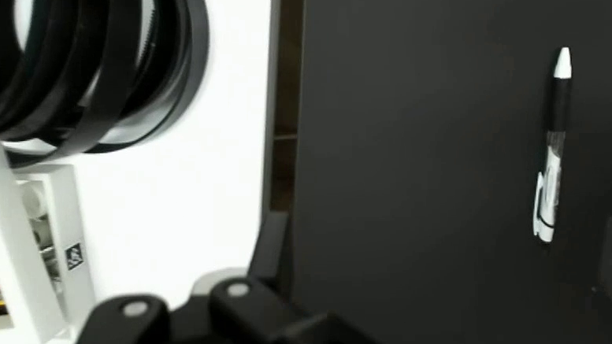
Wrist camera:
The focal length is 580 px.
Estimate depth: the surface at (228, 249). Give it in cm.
I'd estimate 50.5 centimeters.
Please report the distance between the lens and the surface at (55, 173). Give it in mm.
It's about 511 millimeters away.
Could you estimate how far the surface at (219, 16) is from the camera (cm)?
The surface at (219, 16) sits about 45.5 centimeters away.
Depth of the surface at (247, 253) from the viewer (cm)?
That's 50.2 centimeters.
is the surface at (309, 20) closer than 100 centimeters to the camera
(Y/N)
Y.
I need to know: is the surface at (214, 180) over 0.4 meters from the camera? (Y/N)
Y.
